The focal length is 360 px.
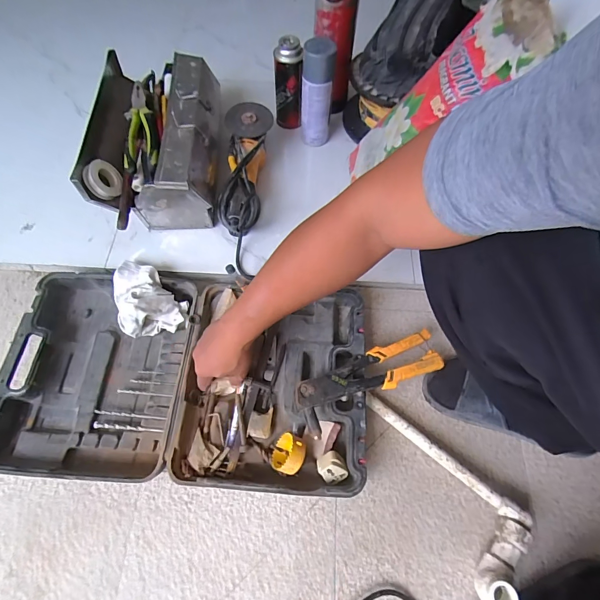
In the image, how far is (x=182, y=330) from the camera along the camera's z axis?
2.167ft

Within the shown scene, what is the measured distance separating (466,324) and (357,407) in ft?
0.856

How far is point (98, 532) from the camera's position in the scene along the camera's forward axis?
1.758 feet

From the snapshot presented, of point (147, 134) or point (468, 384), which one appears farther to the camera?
point (147, 134)

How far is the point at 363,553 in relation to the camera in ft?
1.726

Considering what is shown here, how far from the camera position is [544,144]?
7.87 inches

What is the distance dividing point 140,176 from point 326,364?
51.7cm

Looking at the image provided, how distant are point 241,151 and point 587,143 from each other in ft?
2.289

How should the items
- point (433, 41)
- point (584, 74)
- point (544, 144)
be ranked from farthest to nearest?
1. point (433, 41)
2. point (544, 144)
3. point (584, 74)

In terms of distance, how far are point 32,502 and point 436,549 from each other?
61.6cm

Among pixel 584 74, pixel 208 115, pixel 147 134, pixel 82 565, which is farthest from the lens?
pixel 208 115

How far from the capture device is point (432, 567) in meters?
0.520

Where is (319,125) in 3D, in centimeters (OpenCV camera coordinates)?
(4.6, -40.7, 83.6)

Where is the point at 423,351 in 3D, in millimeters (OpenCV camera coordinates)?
(222, 93, 644)

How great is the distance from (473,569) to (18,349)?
806 millimetres

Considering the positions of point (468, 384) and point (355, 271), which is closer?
point (355, 271)

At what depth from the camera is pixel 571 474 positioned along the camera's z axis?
22.37 inches

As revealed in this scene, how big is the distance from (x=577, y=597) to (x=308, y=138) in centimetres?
93.2

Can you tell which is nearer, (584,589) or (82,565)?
(584,589)

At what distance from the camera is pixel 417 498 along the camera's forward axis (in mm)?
556

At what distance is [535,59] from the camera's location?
16.86 inches

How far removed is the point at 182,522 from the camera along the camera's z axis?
0.540 meters

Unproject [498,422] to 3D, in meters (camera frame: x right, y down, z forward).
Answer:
(0.311, 0.192, 0.560)
